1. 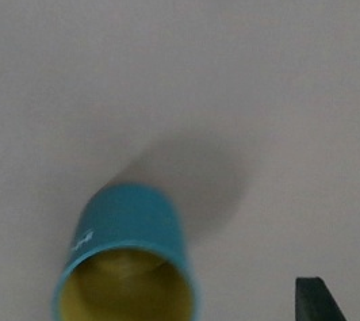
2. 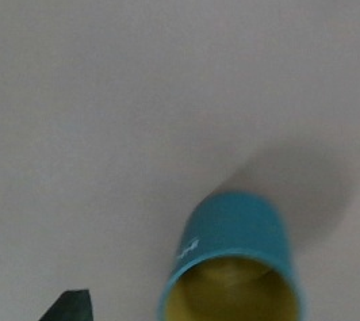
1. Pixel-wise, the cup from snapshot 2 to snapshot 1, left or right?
left
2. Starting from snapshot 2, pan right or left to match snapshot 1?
right
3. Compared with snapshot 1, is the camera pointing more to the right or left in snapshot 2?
left
